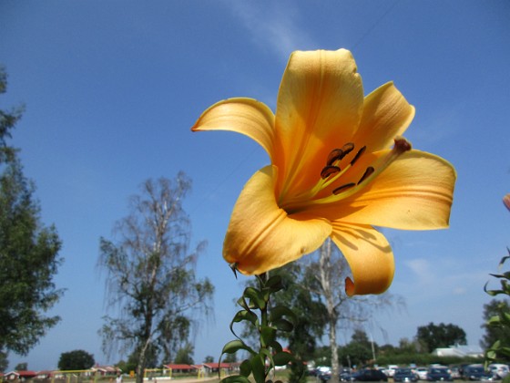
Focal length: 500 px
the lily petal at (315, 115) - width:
0.059 meters
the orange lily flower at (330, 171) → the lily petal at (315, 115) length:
0.042 meters
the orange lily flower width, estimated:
0.164 meters
